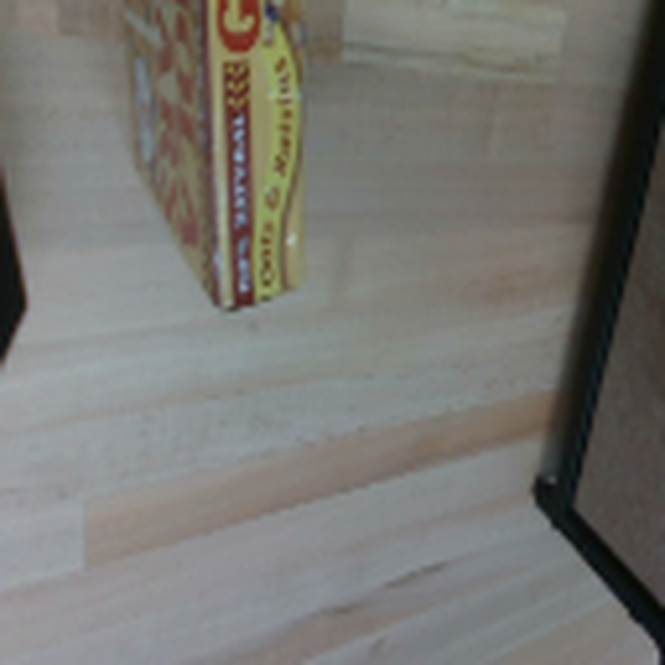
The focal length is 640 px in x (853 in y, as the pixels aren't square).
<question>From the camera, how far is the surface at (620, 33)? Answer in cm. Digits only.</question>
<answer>48</answer>
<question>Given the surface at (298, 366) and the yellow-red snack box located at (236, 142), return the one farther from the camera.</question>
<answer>surface at (298, 366)</answer>
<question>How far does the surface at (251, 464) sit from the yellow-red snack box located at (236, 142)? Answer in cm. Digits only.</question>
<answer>24</answer>
